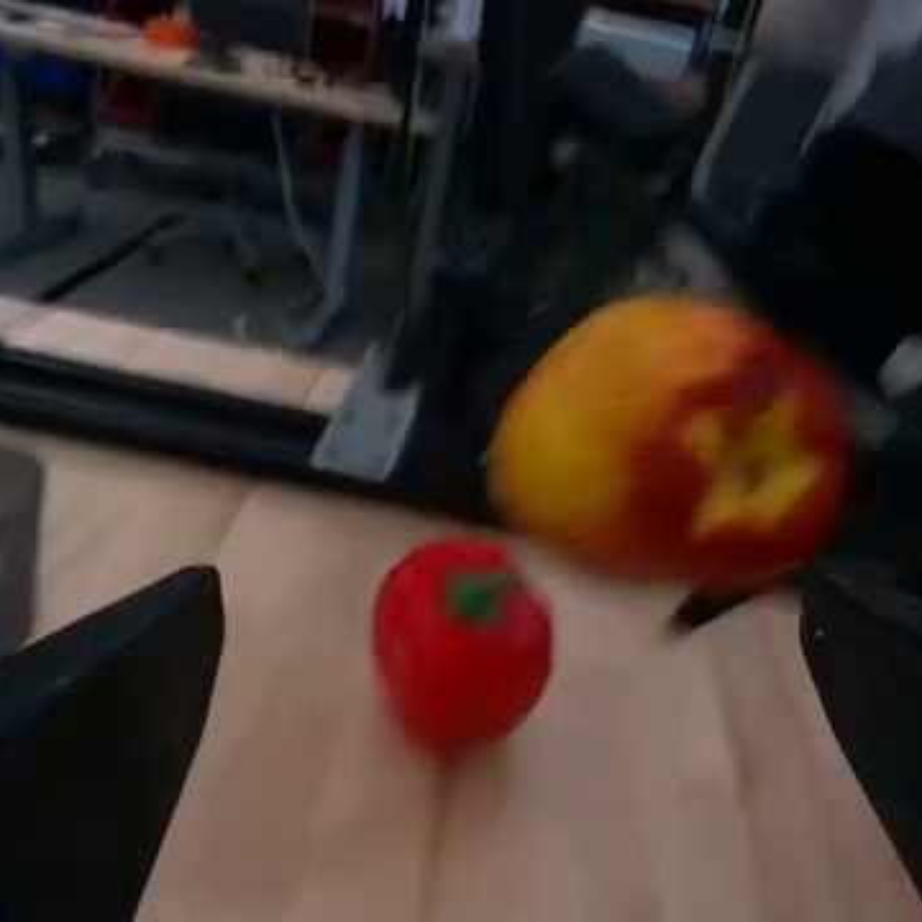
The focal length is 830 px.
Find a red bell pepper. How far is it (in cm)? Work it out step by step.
Position in the image: (464, 638)
Endpoints: (418, 546), (503, 736)
Apparent span = √((503 - 418)² + (736 - 546)²) = 208 px
True span ≈ 8.7 cm
Depth = focal length × true span / apparent span = 830 × 8.7 / 208 = 34.7 cm
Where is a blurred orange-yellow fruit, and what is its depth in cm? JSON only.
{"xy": [674, 439], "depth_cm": 17.6}
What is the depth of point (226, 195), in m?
3.279
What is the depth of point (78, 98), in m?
3.211
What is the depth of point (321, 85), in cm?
248.4
